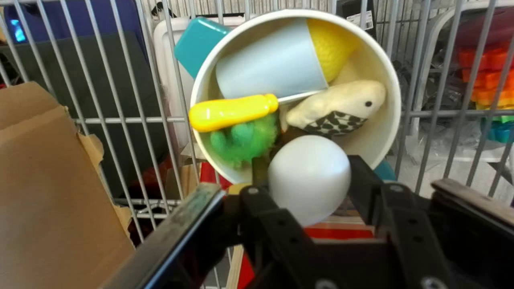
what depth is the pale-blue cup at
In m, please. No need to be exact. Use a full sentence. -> From the lens, the pale-blue cup is about 0.17 m away.
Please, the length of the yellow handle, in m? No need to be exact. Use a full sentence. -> The longest visible dimension of the yellow handle is 0.05 m.
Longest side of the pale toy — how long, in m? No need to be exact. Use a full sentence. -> The physical length of the pale toy comes to roughly 0.06 m.
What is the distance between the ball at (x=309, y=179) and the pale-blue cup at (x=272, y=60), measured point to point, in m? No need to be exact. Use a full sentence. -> From the ball to the pale-blue cup it is 0.07 m.
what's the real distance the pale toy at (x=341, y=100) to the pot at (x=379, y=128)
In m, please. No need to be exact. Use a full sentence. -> The actual distance between the pale toy and the pot is close to 0.03 m.
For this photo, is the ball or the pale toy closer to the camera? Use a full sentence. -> Of the ball and the pale toy, the one in front from the camera's view is the ball.
